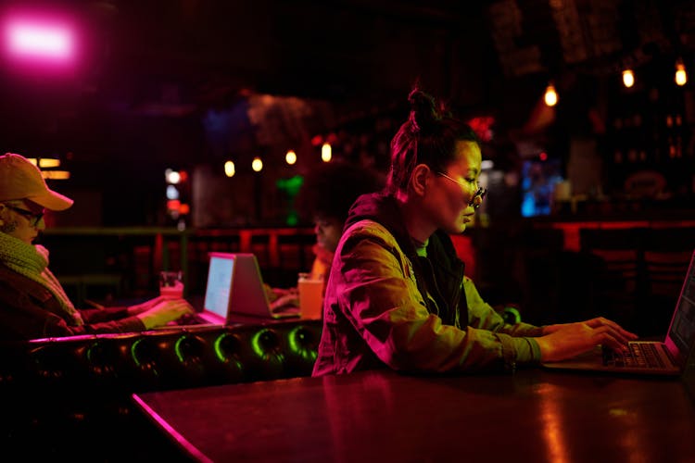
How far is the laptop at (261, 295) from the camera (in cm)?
275.2
